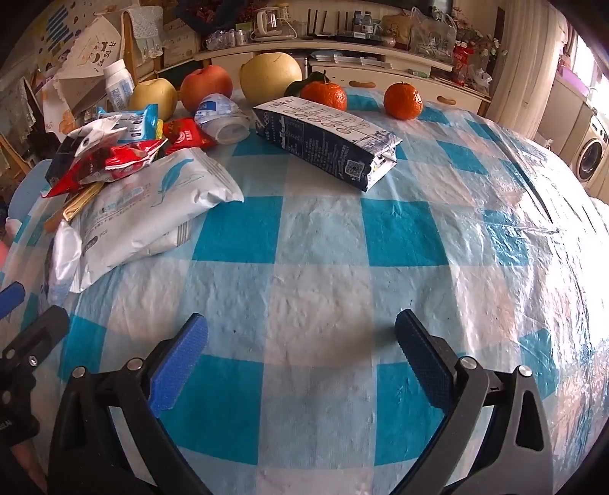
depth to the surface at (195,332) ... 9.5 cm
range to the crushed bottle @ (221,118) ... 20.3 cm
farther object (the dark blue milk carton @ (327,149) | the wipes pack @ (152,206)) ... the dark blue milk carton
camera-to-surface at (401,206) distance ... 16.0 cm
distance from camera to the surface at (267,369) ... 10.2 cm
the surface at (483,165) minus the surface at (184,412) depth ... 11.1 cm
the surface at (140,279) depth from viewpoint ... 13.0 cm
viewer distance to the surface at (176,267) ... 13.5 cm
